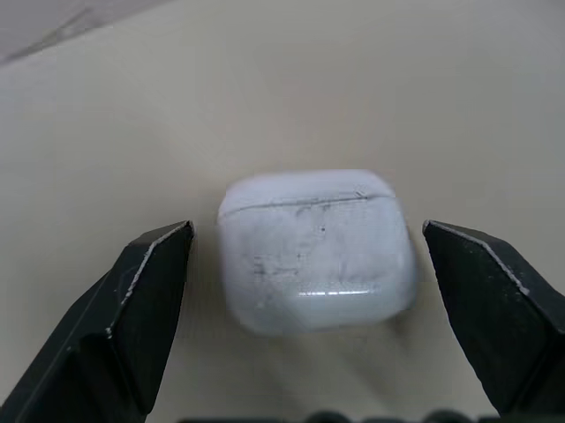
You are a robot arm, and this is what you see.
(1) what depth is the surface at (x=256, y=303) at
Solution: About 8.0cm.
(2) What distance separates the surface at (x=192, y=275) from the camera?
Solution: Estimated at 9.5cm.
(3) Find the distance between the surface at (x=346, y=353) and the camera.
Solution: Close to 9.2cm.
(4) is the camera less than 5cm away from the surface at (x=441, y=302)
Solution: no
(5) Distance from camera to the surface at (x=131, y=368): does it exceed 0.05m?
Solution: yes
